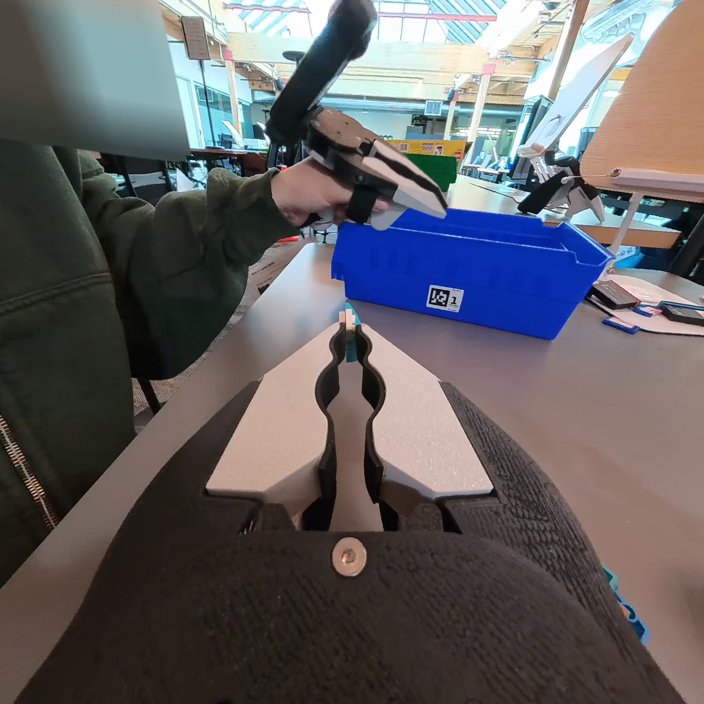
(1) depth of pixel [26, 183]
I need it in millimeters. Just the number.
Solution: 215
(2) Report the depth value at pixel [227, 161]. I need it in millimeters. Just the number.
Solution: 4482
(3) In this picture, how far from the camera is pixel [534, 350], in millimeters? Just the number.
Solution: 328
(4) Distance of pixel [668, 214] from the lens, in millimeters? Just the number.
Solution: 1803
